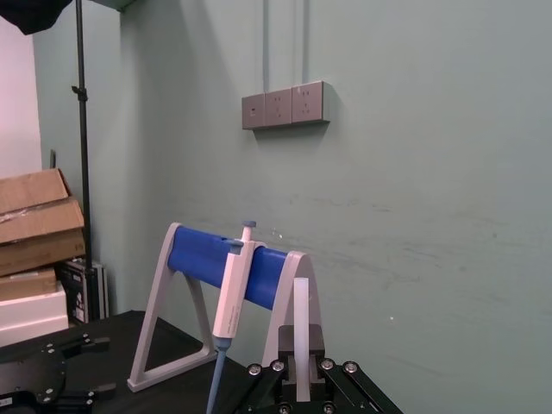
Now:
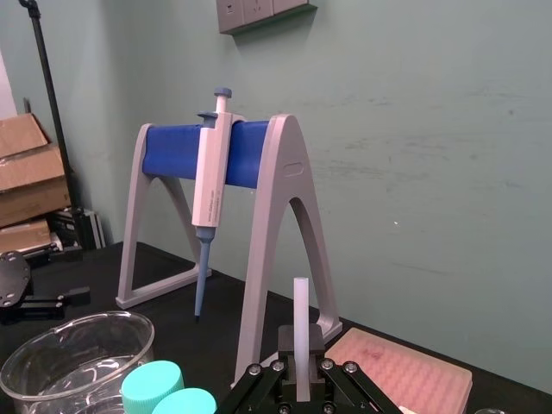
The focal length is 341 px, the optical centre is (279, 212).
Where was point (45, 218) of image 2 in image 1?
[53, 267]
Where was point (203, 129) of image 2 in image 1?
[230, 255]
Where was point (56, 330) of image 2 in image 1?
out of view
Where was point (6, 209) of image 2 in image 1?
[18, 256]
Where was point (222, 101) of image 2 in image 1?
[248, 230]
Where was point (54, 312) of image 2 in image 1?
[84, 408]
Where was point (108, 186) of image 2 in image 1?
[119, 242]
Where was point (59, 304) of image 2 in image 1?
[89, 401]
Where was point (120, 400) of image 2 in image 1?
out of view
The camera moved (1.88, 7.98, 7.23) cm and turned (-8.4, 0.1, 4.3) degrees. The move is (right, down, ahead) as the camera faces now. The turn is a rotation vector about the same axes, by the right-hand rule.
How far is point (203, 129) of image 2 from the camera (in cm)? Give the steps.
Same point in image 1: (230, 255)
Lens distortion: small
With the camera's turn undone = (230, 255) rotated by (8.4, -0.1, -4.3) degrees = (231, 208)
Parallax in y = 208 − 129 = 79 px
Pixels from centre = 208 − 212 = -4 px
Depth = (focal length × move down − pixels from centre × move ahead) / parallax = (341 × 7.98 − (-4) × 7.23) / 79 = (2721.18 − (-28.92)) / 79 = 2750.1 / 79 = 34.8 cm
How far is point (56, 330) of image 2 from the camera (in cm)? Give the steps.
Same point in image 1: out of view, so can't triangulate
Depth ≈ 26.5 cm
